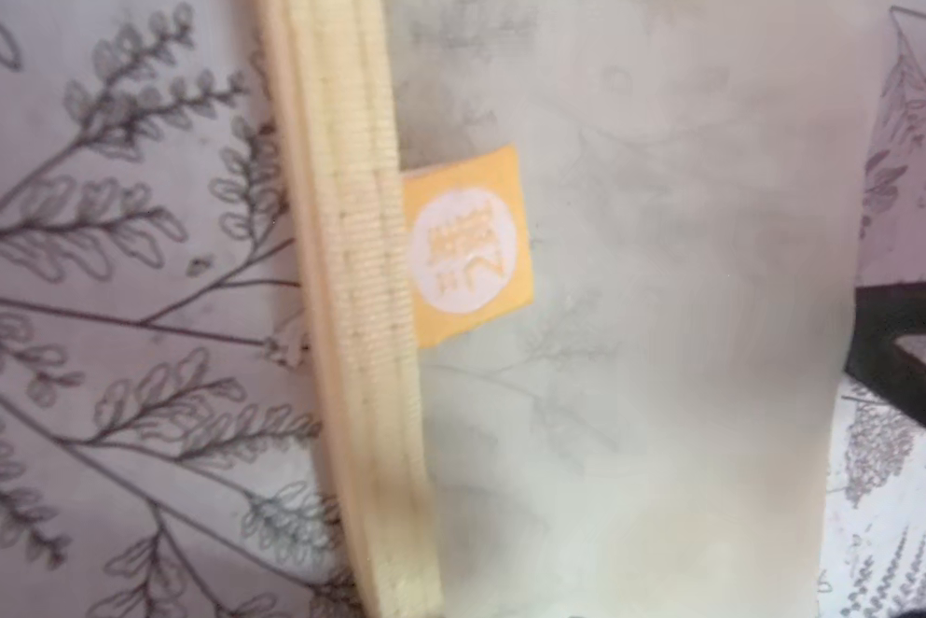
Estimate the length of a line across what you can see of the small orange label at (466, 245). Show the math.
Physical size ≈ 2.1 cm
Endpoints: (456, 162), (477, 325)
Size in the image = √((477 - 456)² + (325 - 162)²) = 164 px
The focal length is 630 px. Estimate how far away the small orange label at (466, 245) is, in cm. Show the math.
Distance from the camera = focal length × physical size / size in the image = 630 × 2.1 / 164 = 8.1 cm
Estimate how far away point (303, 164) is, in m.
0.070
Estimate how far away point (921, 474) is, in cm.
19.6
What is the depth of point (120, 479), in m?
0.072
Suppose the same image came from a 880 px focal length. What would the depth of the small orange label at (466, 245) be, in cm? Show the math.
Distance from the camera = focal length × physical size / size in the image = 880 × 2.1 / 164 = 11.3 cm
